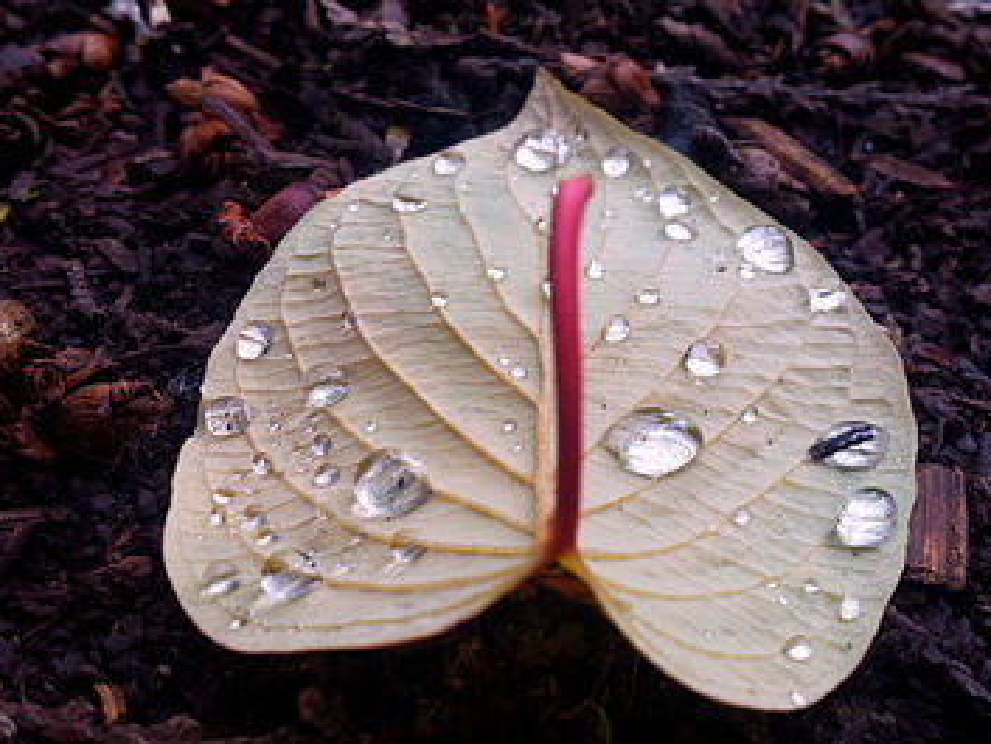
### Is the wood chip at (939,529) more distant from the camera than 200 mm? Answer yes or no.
no

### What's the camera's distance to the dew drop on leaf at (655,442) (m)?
About 0.105 m from the camera.

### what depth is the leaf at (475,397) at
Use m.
Estimated at 0.106 m.

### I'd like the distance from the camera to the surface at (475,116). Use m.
Around 0.151 m.

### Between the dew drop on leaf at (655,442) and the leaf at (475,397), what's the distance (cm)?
They're about 1.4 cm apart.

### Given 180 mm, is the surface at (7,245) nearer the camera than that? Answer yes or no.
yes

